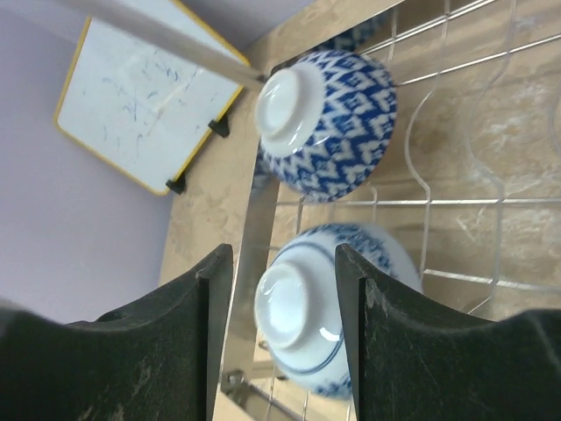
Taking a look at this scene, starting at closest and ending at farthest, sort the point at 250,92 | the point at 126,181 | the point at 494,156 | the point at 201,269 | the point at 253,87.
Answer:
the point at 201,269, the point at 494,156, the point at 253,87, the point at 250,92, the point at 126,181

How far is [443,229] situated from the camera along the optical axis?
0.791ft

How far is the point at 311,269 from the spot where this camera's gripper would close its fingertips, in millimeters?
47

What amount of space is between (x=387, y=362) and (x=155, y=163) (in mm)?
574

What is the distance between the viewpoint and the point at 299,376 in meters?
0.195

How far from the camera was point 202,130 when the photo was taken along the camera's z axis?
0.528 m

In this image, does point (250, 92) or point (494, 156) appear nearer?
point (494, 156)

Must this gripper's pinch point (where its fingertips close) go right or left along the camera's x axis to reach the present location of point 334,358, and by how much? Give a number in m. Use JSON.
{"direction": "right", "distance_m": 0.027}

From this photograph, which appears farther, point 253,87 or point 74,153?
point 74,153

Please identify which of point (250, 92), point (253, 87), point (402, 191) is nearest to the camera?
point (402, 191)

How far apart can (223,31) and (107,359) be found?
1.759ft

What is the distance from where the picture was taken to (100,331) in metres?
0.044

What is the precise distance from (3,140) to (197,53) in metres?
0.441

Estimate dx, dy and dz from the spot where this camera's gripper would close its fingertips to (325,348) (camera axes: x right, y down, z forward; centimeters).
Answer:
(2.2, 5.6, 3.4)

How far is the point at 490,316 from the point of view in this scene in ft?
0.687

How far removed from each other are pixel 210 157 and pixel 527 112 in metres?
0.431

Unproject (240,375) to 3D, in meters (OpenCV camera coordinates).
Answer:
(-0.038, 0.134, 0.286)

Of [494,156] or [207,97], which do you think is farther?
[207,97]

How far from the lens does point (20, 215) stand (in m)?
0.530

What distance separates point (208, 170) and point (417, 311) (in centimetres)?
50.4

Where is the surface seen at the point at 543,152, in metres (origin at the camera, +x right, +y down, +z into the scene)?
(0.154, -0.038, 0.203)

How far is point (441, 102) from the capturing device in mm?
260

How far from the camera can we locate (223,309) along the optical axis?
125 mm

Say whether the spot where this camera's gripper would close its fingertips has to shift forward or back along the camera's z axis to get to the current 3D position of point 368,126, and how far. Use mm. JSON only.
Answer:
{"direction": "forward", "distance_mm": 71}

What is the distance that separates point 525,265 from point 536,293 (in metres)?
0.017

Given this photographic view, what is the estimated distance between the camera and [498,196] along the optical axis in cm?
21.8

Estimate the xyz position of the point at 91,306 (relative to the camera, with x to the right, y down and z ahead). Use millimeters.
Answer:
(-333, 156, 583)
